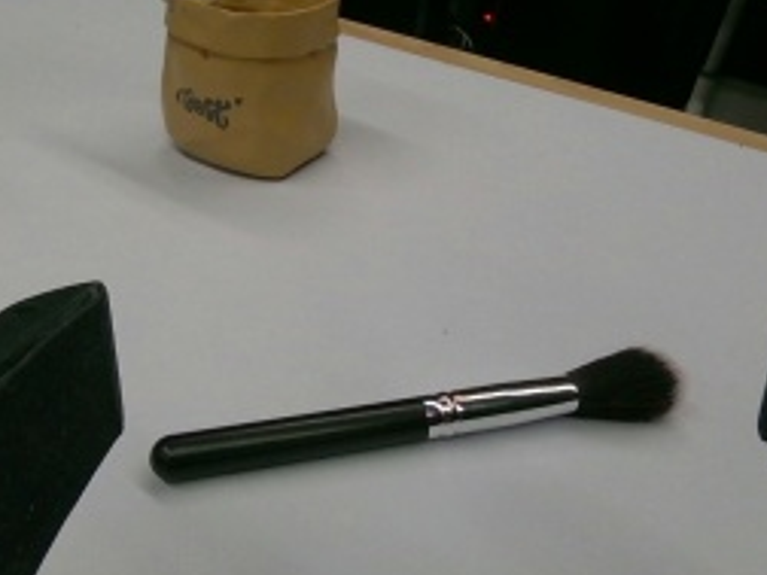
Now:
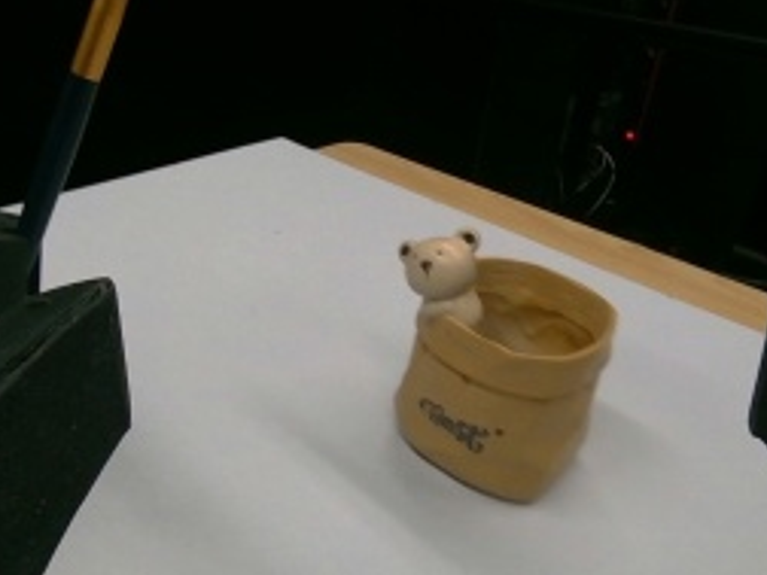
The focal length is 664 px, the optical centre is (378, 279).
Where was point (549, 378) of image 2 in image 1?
[270, 37]
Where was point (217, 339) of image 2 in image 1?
[3, 96]
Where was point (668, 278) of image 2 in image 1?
[459, 64]
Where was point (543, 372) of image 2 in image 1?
[264, 30]
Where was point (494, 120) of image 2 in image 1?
out of view
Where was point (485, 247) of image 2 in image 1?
hidden
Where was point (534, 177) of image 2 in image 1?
hidden
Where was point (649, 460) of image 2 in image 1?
[397, 155]
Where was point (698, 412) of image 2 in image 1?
[449, 128]
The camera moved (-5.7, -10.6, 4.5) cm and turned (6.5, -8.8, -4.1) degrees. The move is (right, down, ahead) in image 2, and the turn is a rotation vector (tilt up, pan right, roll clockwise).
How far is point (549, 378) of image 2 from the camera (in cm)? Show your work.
In image 1: (270, 37)
Lens distortion: small
Without the rotation = (270, 37) rotated by (-6.5, 8.8, 4.1) degrees = (389, 118)
Parallax in y = 118 - 378 = -260 px
Pixels from centre = 118 - 279 = -161 px
Depth = (focal length × move down - pixels from centre × move ahead) / parallax = (664 × (-10.6) - (-161) × 4.5) / (-260) = (-7038.4 - (-724.5)) / (-260) = -6313.9 / (-260) = 24.3 cm
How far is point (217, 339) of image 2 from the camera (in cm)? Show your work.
In image 1: (3, 96)
Lens distortion: small
Without the rotation = (3, 96) rotated by (-6.5, 8.8, 4.1) degrees = (145, 164)
Parallax in y = 164 - 339 = -175 px
Pixels from centre = 164 - 279 = -115 px
Depth = (focal length × move down - pixels from centre × move ahead) / parallax = (664 × (-10.6) - (-115) × 4.5) / (-175) = (-7038.4 - (-517.5)) / (-175) = -6520.9 / (-175) = 37.3 cm
